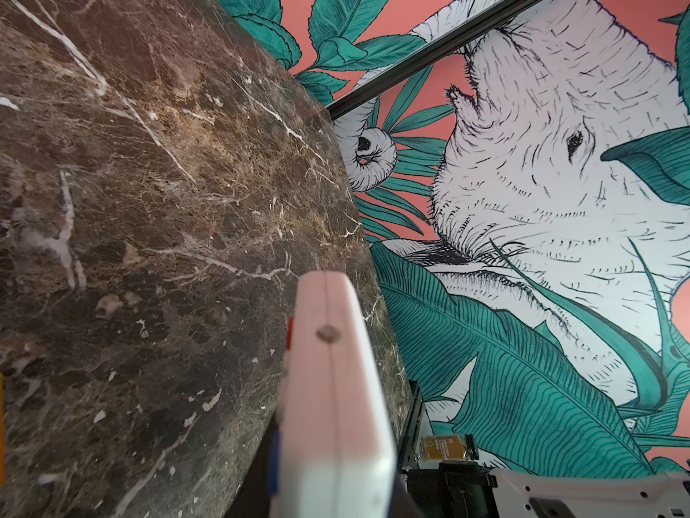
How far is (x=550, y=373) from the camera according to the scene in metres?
0.697

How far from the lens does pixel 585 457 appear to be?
2.257 ft

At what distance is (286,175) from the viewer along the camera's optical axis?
44.5cm

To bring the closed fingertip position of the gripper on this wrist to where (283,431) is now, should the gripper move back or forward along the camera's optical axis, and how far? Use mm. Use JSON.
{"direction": "back", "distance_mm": 35}

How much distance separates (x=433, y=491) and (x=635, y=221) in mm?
781

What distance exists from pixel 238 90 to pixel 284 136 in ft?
0.354

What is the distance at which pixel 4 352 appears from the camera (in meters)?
0.126

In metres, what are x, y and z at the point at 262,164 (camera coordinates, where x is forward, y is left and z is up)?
(0.386, 0.115, 0.122)

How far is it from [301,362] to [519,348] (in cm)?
78.0

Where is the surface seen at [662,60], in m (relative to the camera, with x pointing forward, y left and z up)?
(0.600, -0.599, 0.354)

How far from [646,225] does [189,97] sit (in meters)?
0.826

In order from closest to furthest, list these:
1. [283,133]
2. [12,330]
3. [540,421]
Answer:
1. [12,330]
2. [283,133]
3. [540,421]

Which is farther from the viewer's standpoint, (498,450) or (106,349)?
(498,450)

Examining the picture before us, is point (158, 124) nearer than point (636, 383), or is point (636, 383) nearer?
point (158, 124)

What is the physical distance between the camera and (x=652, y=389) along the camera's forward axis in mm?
641

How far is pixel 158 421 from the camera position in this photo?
0.600 feet

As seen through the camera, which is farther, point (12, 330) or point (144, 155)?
point (144, 155)

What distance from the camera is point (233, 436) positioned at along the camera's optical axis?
0.074m

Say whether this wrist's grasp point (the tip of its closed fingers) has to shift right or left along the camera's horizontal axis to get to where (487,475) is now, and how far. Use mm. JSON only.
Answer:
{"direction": "right", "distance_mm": 197}

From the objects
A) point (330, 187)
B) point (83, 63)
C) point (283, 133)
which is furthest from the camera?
point (330, 187)

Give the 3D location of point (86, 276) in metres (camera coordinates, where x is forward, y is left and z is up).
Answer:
(0.164, 0.159, -0.010)

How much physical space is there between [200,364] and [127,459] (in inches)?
2.72

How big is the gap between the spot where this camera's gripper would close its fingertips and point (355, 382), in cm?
3.8

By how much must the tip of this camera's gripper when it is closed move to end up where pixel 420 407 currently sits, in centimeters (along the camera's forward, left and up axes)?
(65.2, -18.9, -29.2)

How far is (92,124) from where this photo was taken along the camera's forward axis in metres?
0.189

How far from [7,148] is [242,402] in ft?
0.745

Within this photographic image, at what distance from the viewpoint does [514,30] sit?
0.681 meters
